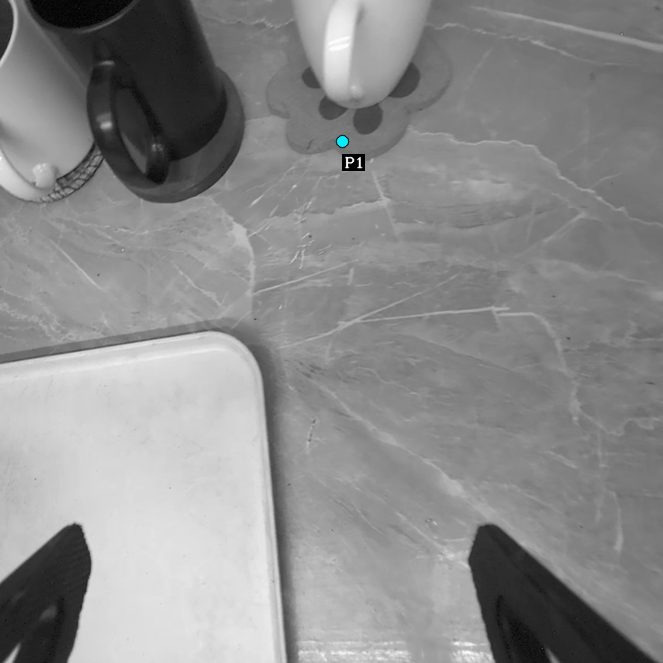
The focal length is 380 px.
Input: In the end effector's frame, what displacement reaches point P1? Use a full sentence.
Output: The end effector reaches point P1 with its fingertips after moving 3.6cm right, 8.0cm up and 22.7cm forward.
